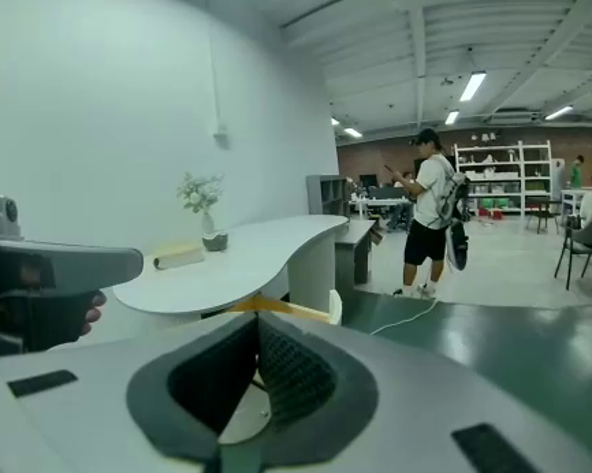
Distance of the spot at (x=207, y=112) from the lens?
approximately 0.927 metres

Distance of the spot at (x=293, y=302) from the lens?
approximately 1.250 metres

Distance of the spot at (x=200, y=218) from the lens?
approximately 0.966 metres

Distance of the spot at (x=155, y=253) from the lens?
approximately 0.573 metres

